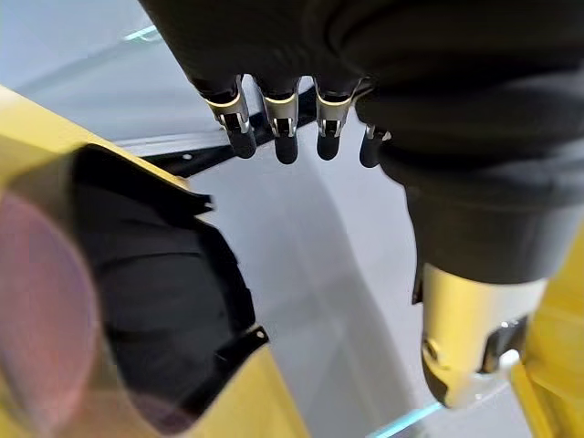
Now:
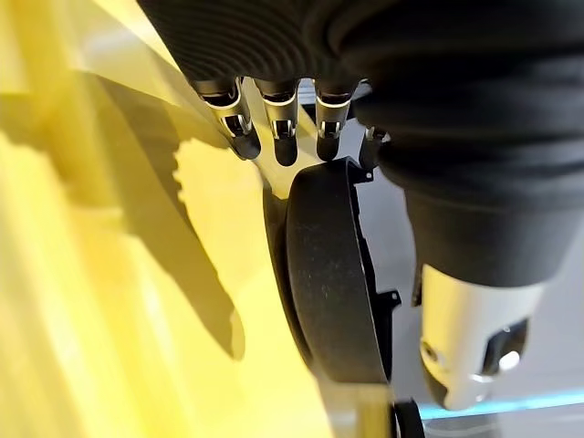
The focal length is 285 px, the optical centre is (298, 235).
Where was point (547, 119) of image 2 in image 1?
on the gripper
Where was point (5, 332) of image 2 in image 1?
out of view
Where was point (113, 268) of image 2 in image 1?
out of view
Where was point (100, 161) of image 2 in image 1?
out of view
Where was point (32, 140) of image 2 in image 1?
out of view
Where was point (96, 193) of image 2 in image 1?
out of view
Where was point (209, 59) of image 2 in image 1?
on the gripper
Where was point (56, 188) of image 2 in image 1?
out of view
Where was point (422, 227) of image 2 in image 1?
on the gripper
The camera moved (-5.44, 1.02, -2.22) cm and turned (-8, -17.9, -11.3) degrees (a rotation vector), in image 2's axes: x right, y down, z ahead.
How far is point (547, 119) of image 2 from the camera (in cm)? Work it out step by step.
Same point in image 1: it moves with the camera, so can't triangulate
Depth ≈ 4.5 cm
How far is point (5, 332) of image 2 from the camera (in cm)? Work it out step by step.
Same point in image 1: out of view, so can't triangulate
Depth ≈ 7.2 cm
